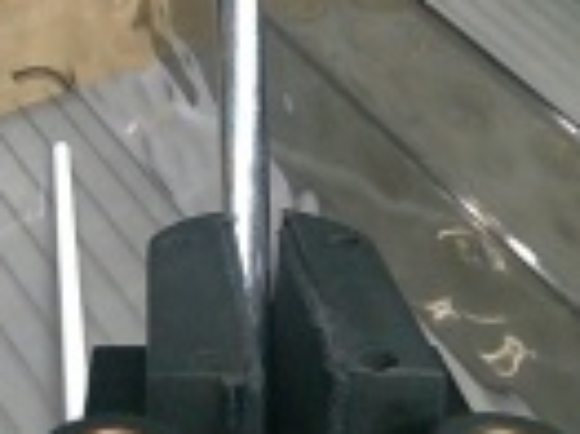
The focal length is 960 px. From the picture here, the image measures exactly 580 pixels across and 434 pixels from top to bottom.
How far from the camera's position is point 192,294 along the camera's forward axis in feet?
0.297

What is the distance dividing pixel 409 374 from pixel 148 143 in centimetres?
18.9

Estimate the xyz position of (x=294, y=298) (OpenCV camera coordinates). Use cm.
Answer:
(0.0, 0.8, 9.3)

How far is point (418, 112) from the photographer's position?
0.221m

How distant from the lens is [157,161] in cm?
25.9

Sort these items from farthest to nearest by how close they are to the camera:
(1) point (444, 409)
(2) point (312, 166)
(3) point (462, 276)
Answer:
(2) point (312, 166) → (3) point (462, 276) → (1) point (444, 409)

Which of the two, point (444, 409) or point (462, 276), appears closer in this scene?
point (444, 409)

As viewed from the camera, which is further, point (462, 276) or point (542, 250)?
point (542, 250)

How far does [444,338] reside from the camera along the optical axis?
196mm

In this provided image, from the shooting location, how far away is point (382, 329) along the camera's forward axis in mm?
85

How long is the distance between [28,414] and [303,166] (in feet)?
0.269

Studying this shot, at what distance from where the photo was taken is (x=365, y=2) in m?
0.222

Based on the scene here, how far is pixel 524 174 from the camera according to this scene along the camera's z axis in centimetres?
20.7

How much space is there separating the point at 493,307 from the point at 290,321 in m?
0.097

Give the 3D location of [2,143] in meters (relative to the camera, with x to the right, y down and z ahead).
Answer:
(-0.079, -0.020, 0.256)

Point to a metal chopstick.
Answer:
(241,37)

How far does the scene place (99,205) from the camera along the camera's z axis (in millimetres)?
250
